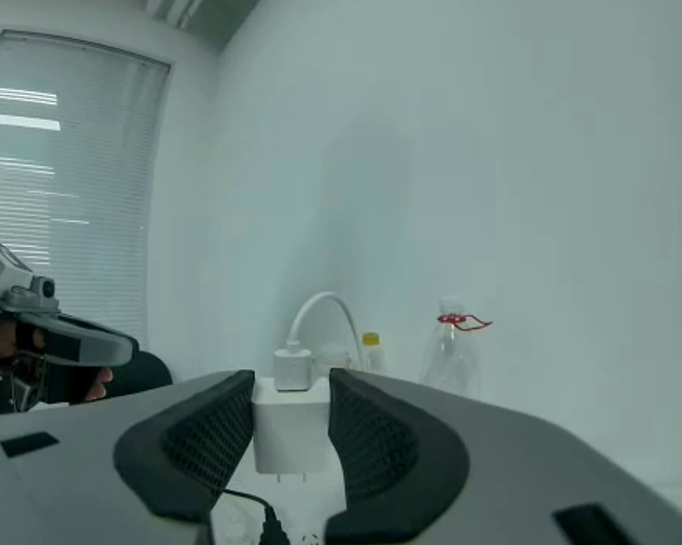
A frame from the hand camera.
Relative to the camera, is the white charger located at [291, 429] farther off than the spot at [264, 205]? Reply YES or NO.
NO
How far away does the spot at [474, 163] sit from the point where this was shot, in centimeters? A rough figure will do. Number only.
33
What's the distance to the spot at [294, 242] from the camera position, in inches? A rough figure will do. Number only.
23
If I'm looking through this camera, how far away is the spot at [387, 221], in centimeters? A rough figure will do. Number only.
43
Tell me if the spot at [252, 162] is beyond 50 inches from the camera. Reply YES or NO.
NO
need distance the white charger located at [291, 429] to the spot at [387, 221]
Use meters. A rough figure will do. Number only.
0.38
